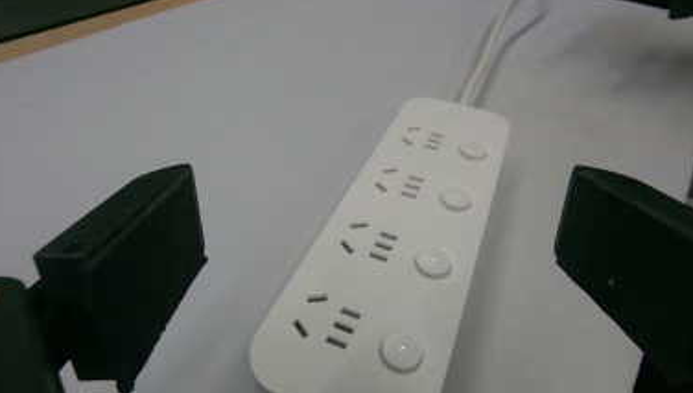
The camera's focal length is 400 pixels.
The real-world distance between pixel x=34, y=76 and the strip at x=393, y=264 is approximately 371 millimeters.
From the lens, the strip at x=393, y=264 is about 170 millimeters away.
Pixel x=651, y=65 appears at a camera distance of 371 millimeters.
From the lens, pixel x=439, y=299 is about 157 millimeters away.
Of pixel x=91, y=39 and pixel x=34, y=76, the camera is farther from pixel x=91, y=39.
